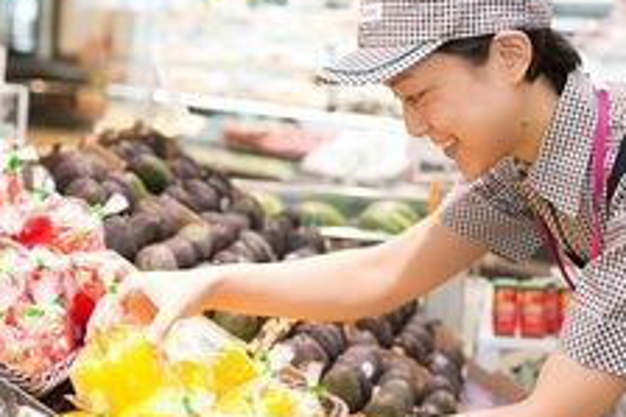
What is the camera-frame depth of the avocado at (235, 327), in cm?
275.8
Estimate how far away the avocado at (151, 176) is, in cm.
348.4
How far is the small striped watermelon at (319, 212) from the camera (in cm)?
526.2
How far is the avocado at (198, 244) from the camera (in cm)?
296.5
